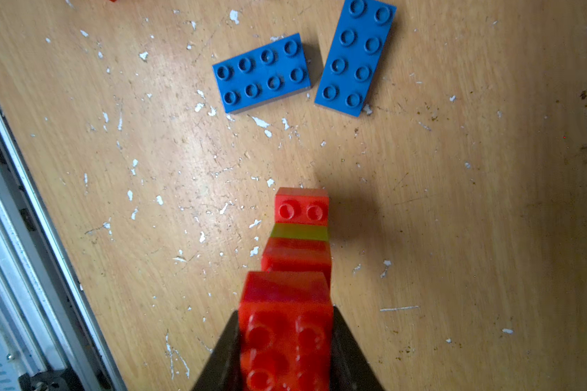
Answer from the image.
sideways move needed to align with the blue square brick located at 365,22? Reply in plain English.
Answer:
The left/right gap between the gripper fingers and the blue square brick located at 365,22 measures 5.2 cm to the right.
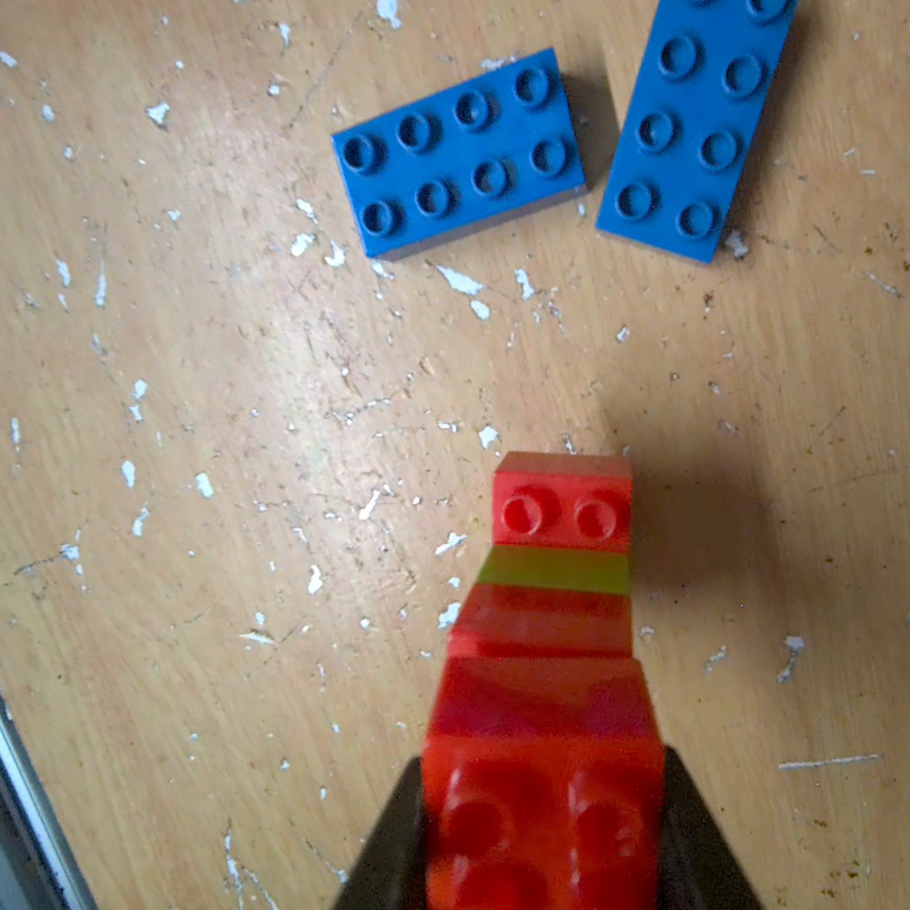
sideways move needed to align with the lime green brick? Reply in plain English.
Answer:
The left/right gap between the gripper fingers and the lime green brick measures 0.1 cm to the left.
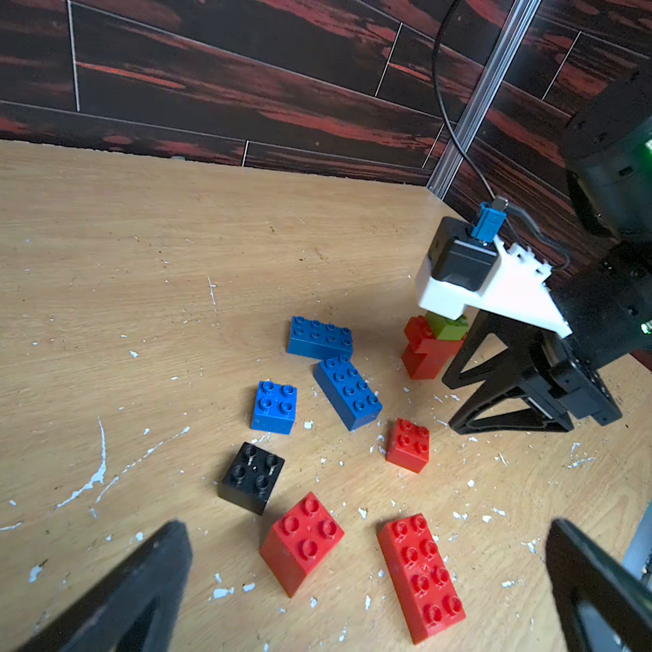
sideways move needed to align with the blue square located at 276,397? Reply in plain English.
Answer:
The left/right gap between the gripper fingers and the blue square located at 276,397 measures 6.2 cm to the left.
